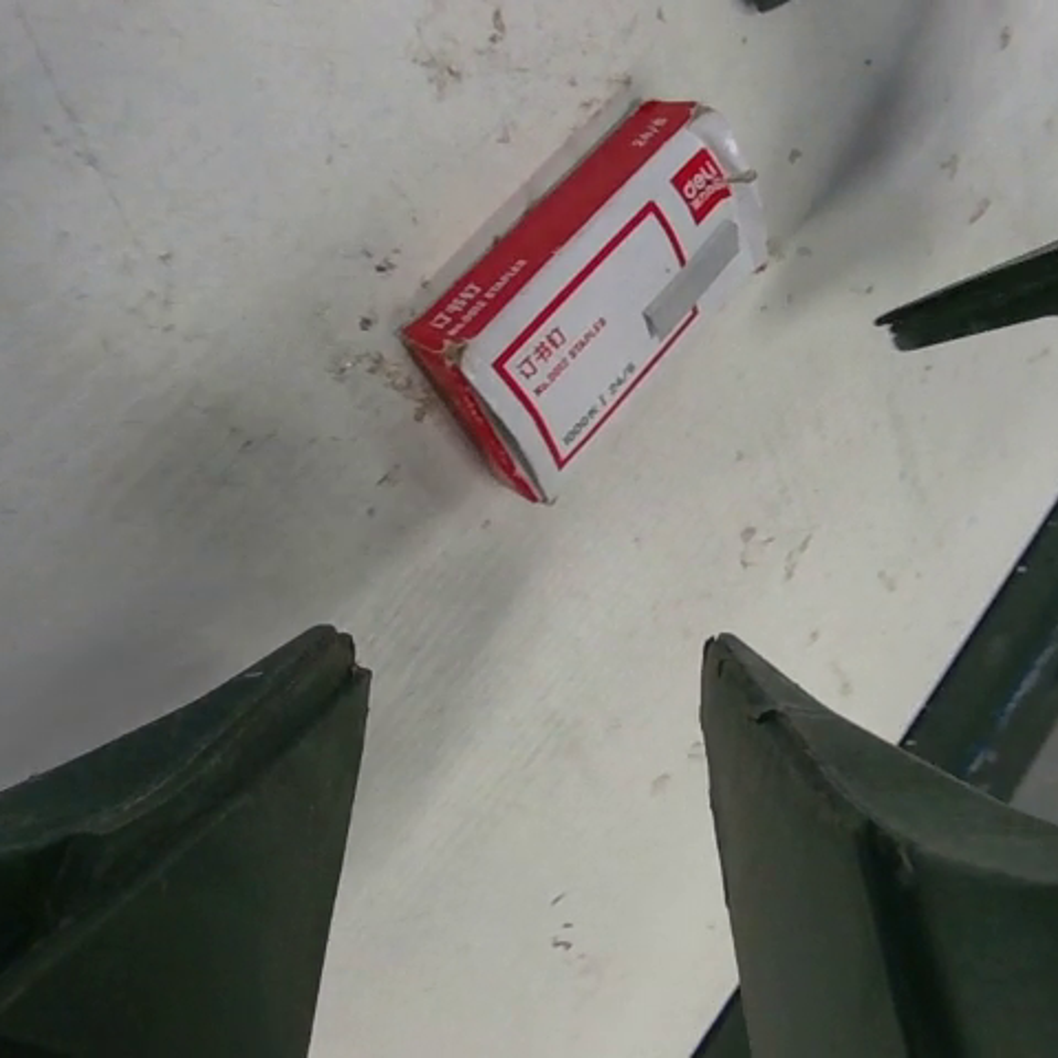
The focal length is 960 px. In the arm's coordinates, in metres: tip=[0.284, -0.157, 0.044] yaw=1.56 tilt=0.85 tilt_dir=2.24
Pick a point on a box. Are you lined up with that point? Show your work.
Box: at (547, 331)
Spot straight below the gripper: (396, 572)
Gap right in the image ≈ 0.021 m
Gap up in the image ≈ 0.044 m
Image right, in the arm's axes = (cos(yaw), sin(yaw)) = (cos(1.56), sin(1.56)) = (0.011, 1.000)
Image up, in the arm's axes = (-sin(yaw), cos(yaw)) = (-1.000, 0.011)
Move = gap right · image right + gap up · image up = 0.021 · (0.011, 1.000) + 0.044 · (-1.000, 0.011) = (-0.044, 0.021) m
Goal = tip + move = (0.284, -0.157) + (-0.044, 0.021) = (0.240, -0.136) m
Length of the move = √((-0.044)² + 0.021²) = 0.049 m
Lined up (within 0.02 m)? 0.049 ≥ 0.02, so no
